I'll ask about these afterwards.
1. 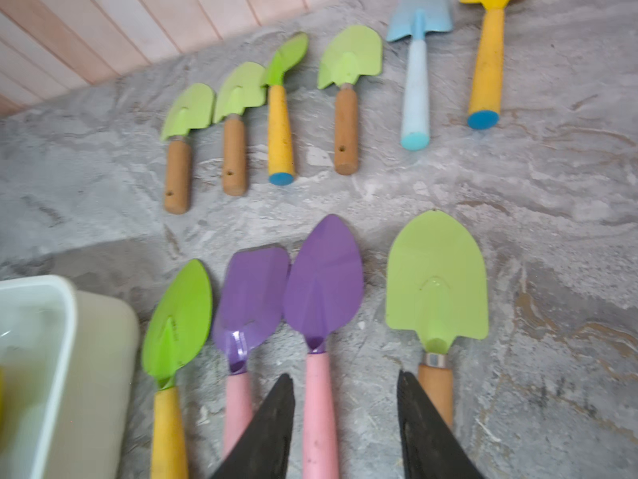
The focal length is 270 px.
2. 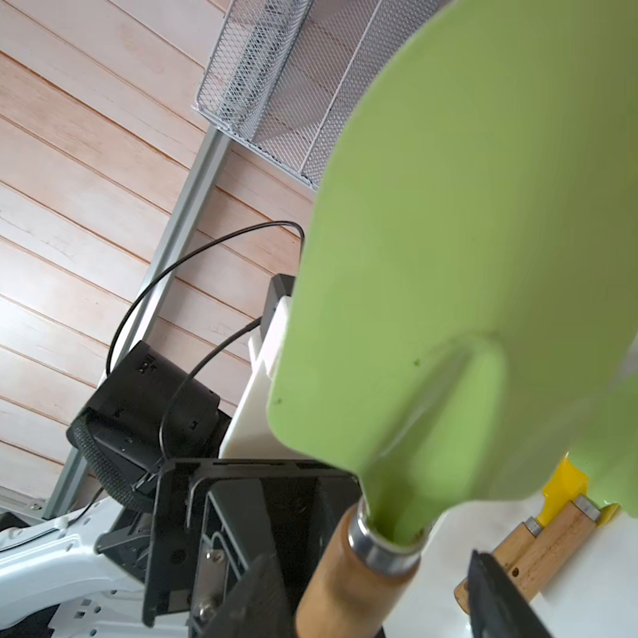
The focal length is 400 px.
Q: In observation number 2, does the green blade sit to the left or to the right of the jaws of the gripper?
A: Right
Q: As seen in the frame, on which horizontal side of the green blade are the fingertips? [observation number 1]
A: Left
